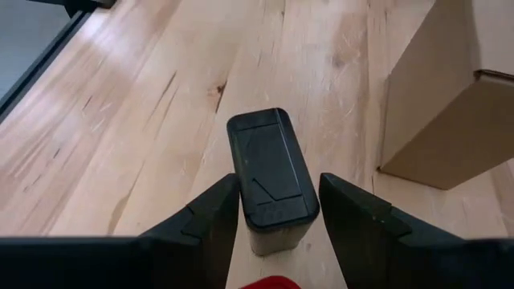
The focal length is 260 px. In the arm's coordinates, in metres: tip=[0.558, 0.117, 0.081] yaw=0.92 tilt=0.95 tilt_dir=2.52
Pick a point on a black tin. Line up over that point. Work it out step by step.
Black tin: at (269, 177)
Where the gripper would land: (280, 189)
Error right in the picture: about -0.004 m
Error up in the picture: about 0.004 m
Picture right, in the arm's axes = (cos(yaw), sin(yaw)) = (cos(0.92), sin(0.92)) = (0.606, 0.796)
Picture up, in the arm's axes = (-sin(yaw), cos(yaw)) = (-0.796, 0.606)
Move = error right * picture right + error up * picture up = -0.004 * (0.606, 0.796) + 0.004 * (-0.796, 0.606) = (-0.006, -0.001) m
Goal = tip + move = (0.558, 0.117) + (-0.006, -0.001) = (0.552, 0.116) m
Distance to move = sqrt((-0.006)^2 + (-0.001)^2) = 0.006 m
Already lined up (within 0.02 m)? 0.006 < 0.02, so yes
